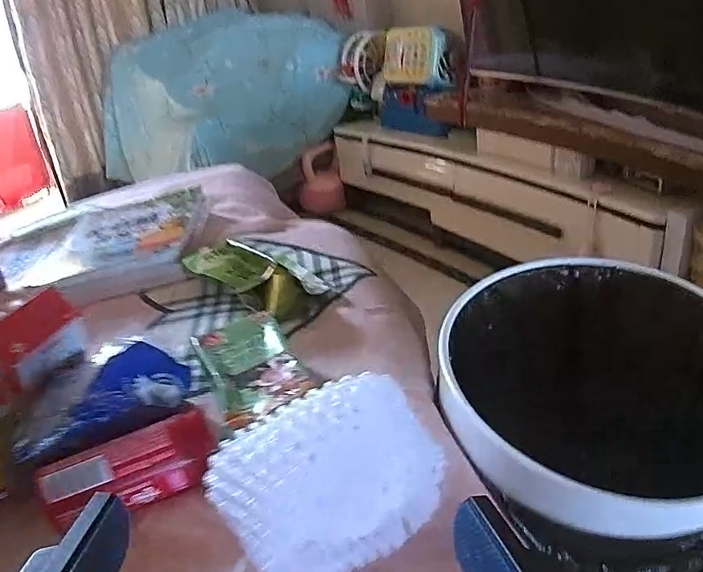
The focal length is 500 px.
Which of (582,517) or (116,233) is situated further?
(116,233)

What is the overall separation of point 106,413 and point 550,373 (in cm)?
26.7

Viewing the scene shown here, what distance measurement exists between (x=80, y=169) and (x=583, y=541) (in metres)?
2.312

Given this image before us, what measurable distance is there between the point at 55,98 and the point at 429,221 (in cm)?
167.0

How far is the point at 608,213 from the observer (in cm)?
88.8

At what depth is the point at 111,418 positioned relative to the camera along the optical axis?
0.696ft

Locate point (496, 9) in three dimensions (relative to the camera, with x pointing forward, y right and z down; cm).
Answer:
(112.3, 39.5, -73.5)

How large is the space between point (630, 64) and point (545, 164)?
0.326 m

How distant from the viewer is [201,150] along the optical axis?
1458mm

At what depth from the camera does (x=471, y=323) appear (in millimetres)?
263

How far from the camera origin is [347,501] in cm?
15.5

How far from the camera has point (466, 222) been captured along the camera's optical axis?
49.21 inches

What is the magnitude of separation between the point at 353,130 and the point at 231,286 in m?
1.287

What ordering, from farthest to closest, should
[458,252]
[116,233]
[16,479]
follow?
1. [458,252]
2. [116,233]
3. [16,479]

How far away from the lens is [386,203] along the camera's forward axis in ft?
4.962

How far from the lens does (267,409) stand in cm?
20.8

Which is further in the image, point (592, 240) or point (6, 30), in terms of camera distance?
point (6, 30)

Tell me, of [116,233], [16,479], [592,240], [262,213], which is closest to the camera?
[16,479]

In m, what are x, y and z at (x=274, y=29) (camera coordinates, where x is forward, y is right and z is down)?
(1.615, -0.245, -0.940)

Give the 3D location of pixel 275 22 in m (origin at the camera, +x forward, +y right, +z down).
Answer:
(1.647, -0.247, -0.991)

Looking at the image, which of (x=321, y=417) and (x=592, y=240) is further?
(x=592, y=240)

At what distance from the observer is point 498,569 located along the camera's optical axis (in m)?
0.078

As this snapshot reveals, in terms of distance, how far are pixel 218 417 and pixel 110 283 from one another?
19.8 cm
